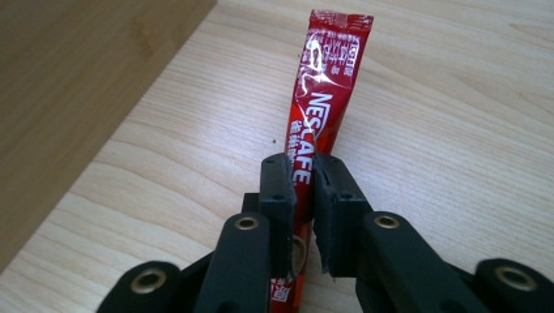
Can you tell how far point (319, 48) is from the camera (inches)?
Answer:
Estimated at 3.5 inches.
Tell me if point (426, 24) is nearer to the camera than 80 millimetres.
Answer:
No
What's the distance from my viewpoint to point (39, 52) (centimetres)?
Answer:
10.5 centimetres or so.
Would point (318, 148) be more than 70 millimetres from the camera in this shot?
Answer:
Yes
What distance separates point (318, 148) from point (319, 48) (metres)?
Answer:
It's about 0.032 metres.
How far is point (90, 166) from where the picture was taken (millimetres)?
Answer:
About 142 millimetres.
